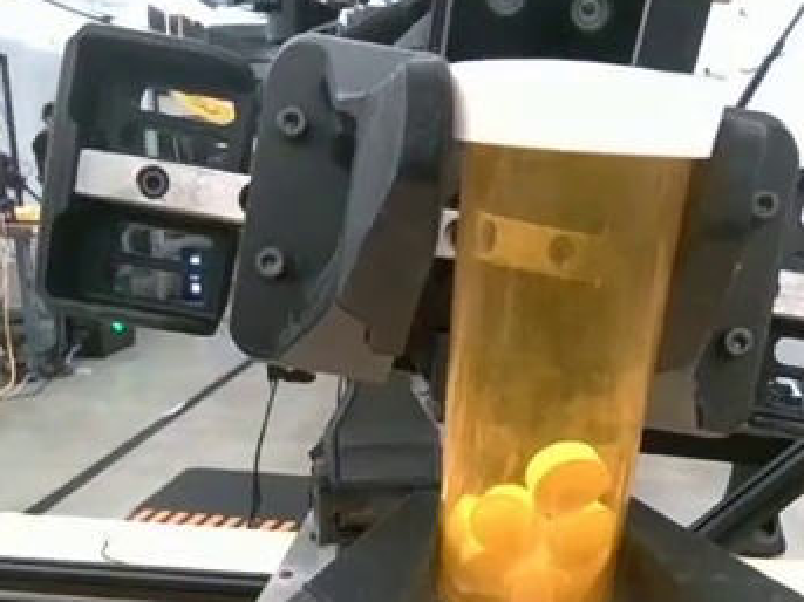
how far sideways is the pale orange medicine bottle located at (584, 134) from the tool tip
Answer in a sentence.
Taken left-right from the claw, the pale orange medicine bottle is located 2 mm to the right.
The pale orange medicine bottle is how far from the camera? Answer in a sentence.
The estimated depth of the pale orange medicine bottle from the camera is 70 mm.
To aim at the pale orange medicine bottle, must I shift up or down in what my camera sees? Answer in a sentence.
In image space, the end effector points at the pale orange medicine bottle after moving up.
